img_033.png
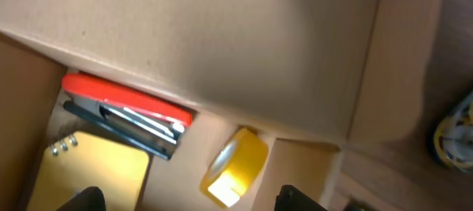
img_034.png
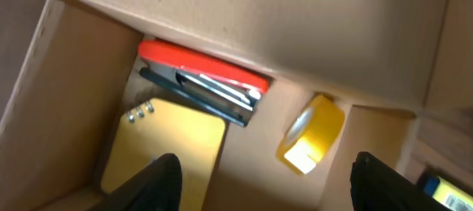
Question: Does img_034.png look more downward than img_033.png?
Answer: yes

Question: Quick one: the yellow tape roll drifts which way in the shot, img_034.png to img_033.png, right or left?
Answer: left

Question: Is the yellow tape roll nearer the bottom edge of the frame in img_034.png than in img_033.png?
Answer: no

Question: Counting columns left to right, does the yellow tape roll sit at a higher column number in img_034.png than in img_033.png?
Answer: yes

